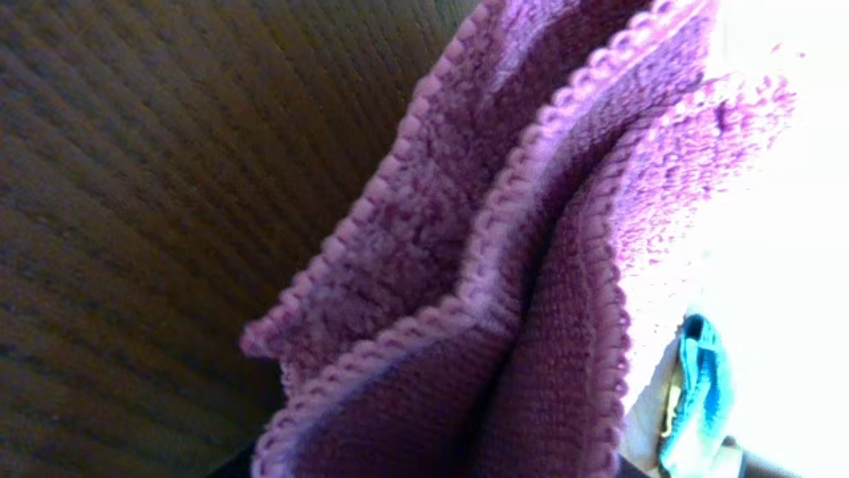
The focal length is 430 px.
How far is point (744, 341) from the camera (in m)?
0.78
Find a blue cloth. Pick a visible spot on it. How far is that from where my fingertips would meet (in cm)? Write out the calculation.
Where the fingertips would meet: at (423, 392), depth ≈ 9.5 cm
Blue cloth: at (691, 445), depth ≈ 56.8 cm
Forward = object depth - fingertip depth = 56.8 - 9.5 = 47.3 cm
Right of the fingertips ≈ 35.2 cm
Down from the fingertips ≈ 24.0 cm
Straight-line distance = √(forward² + right² + down²) = √(47.3² + 35.2² + 24.0²) = 63.7 cm
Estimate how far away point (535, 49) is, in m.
0.08
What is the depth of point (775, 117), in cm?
8.0
